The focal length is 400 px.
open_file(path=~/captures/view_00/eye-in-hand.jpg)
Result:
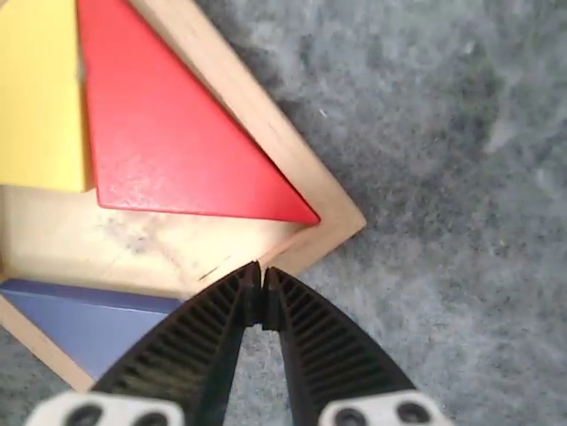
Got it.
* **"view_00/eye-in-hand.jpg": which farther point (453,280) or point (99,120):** point (453,280)
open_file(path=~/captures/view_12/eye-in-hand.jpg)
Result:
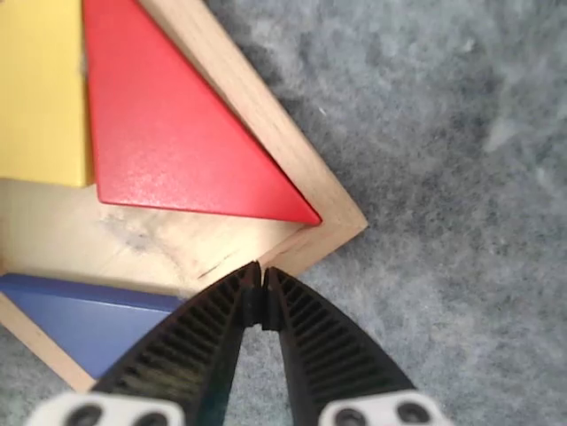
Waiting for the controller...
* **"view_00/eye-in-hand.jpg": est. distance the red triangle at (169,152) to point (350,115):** 0.055 m
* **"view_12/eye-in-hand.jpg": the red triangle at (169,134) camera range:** 0.116 m
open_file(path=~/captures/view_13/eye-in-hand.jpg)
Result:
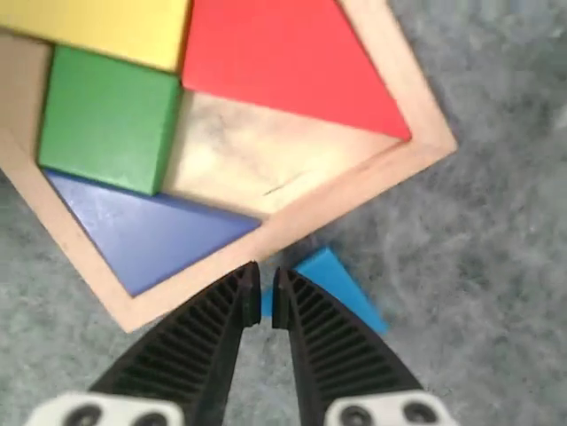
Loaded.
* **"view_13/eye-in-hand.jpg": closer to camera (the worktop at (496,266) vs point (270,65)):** point (270,65)
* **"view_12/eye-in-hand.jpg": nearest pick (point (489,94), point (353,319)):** point (489,94)
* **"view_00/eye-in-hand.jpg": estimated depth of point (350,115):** 0.121 m
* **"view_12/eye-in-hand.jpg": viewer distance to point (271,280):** 0.118 m
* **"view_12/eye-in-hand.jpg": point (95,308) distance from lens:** 0.139 m
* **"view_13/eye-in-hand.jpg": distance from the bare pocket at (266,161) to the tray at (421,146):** 0.048 m
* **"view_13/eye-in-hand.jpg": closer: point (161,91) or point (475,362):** point (161,91)
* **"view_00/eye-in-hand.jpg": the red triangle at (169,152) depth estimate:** 0.118 m
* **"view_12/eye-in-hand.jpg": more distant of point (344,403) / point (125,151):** point (125,151)
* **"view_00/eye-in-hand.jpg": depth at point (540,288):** 0.137 m
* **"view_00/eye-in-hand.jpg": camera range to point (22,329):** 0.144 m
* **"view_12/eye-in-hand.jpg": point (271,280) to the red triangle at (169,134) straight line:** 0.052 m
